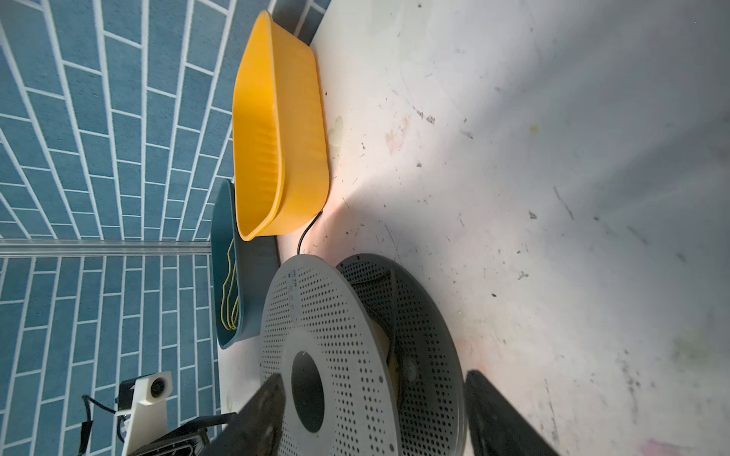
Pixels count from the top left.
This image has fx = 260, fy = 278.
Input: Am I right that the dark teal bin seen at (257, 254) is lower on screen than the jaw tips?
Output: no
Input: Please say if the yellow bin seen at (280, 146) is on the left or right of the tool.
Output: left
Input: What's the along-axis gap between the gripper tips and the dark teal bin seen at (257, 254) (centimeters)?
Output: approx. 27.2cm
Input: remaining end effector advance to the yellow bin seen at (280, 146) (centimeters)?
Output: approx. 20.0cm
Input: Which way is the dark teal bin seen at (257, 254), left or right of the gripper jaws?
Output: left
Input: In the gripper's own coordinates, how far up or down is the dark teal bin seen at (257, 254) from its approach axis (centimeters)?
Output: down 10.4cm
